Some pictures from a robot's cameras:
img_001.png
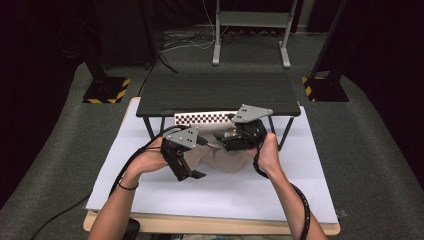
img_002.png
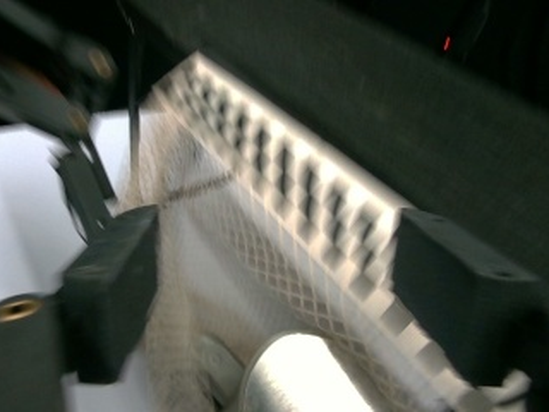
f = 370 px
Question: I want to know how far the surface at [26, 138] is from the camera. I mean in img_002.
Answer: That's 45.2 cm.

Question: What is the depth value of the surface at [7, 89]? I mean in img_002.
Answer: About 11.3 cm from the camera.

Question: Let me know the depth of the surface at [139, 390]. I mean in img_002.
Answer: I'd say 28.3 cm.

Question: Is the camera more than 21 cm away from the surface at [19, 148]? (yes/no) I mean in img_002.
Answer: yes

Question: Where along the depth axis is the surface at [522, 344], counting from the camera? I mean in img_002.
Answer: 7.3 cm or so.

